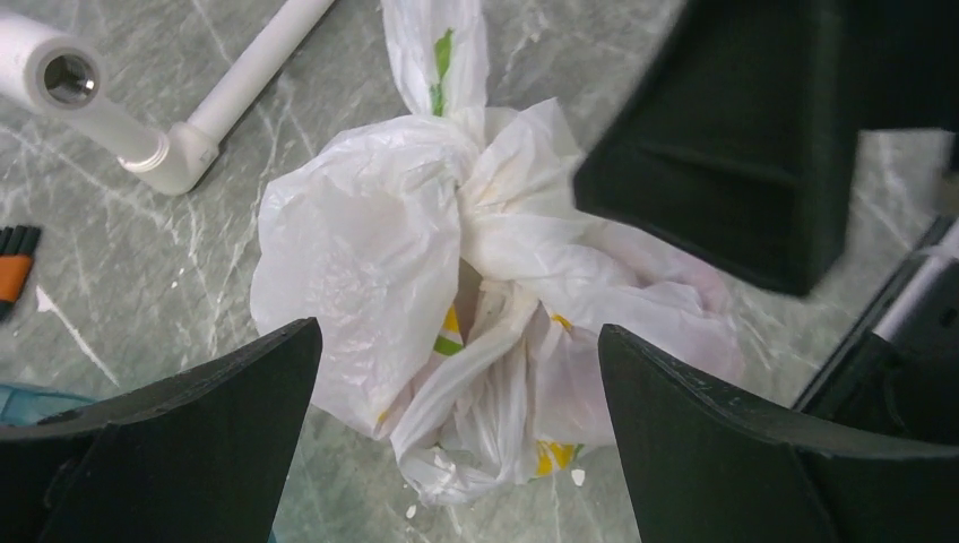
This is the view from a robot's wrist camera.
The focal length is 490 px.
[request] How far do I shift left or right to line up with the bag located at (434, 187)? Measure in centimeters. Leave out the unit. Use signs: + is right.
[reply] -1.5
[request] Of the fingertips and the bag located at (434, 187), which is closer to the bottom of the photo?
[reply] the fingertips
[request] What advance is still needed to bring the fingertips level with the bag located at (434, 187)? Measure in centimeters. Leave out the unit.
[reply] 9.2
